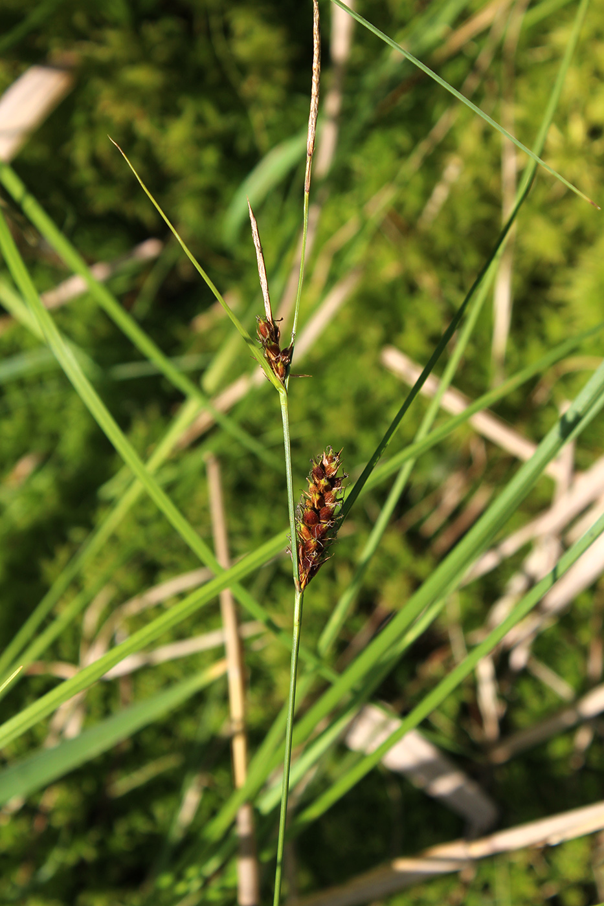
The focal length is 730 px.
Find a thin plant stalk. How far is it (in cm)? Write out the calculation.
Pixel: (289, 457)
Edge pixels: (276, 901), (314, 0)
Size in the image = √((314 - 276)² + (901 - 0)²) = 902 px
Actual size ≈ 12.0 cm
Distance from the camera = focal length × actual size / size in the image = 730 × 12.0 / 902 = 9.7 cm
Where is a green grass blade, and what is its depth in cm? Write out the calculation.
Pixel: (208, 281)
Edge pixels: (110, 138), (278, 387)
Size in the image = √((278 - 110)² + (387 - 138)²) = 300 px
Actual size ≈ 4.2 cm
Distance from the camera = focal length × actual size / size in the image = 730 × 4.2 / 300 = 10.2 cm
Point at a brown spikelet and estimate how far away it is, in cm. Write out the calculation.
Pixel: (269, 321)
Edge pixels: (248, 198), (282, 382)
Size in the image = √((282 - 248)² + (382 - 198)²) = 187 px
Actual size ≈ 2.5 cm
Distance from the camera = focal length × actual size / size in the image = 730 × 2.5 / 187 = 9.8 cm
